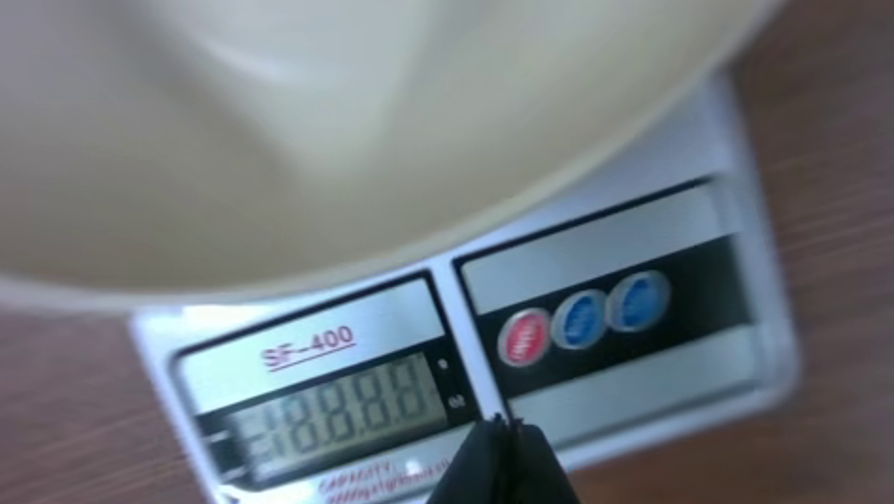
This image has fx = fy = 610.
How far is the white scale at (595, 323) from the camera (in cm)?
15.2
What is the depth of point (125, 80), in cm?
12.9
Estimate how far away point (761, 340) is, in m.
0.153
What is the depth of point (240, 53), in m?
0.143
